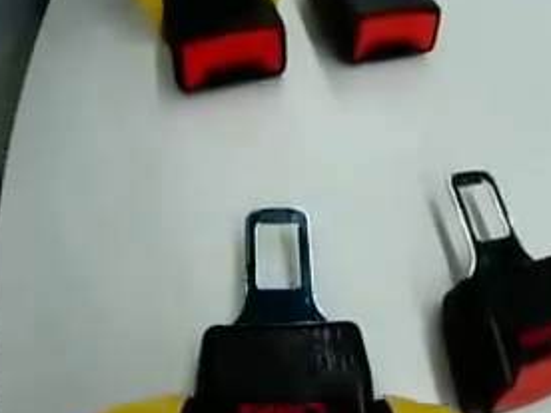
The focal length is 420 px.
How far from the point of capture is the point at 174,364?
13.6cm

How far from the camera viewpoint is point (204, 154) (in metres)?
0.177

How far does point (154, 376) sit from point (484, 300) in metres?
0.113

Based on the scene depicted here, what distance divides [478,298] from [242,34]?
13.9 cm

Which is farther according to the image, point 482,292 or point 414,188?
point 414,188

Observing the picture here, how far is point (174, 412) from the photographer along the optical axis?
0.092 metres

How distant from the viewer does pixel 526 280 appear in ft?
0.401

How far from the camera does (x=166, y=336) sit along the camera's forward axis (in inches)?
5.56

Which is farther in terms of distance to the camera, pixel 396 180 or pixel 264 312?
pixel 396 180

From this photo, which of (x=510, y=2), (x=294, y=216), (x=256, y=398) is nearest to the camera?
(x=256, y=398)

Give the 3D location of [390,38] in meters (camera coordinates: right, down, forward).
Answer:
(0.055, -0.080, 0.188)

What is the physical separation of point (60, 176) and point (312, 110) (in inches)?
4.64

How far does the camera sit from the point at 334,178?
17.1 centimetres

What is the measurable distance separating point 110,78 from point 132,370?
14.4 centimetres

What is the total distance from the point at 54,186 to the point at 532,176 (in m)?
0.217

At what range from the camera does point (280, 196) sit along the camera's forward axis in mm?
168

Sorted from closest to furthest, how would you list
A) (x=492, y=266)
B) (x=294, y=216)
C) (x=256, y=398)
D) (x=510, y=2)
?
1. (x=256, y=398)
2. (x=492, y=266)
3. (x=294, y=216)
4. (x=510, y=2)

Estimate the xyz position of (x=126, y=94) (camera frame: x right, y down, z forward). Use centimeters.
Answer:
(-7.3, -5.5, 19.4)

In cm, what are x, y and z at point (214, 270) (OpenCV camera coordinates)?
(-2.2, 2.3, 15.3)

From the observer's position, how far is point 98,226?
0.528ft

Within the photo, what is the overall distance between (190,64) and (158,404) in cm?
13.8

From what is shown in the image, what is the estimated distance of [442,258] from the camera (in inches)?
6.09

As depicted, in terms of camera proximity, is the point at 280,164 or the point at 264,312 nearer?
the point at 264,312
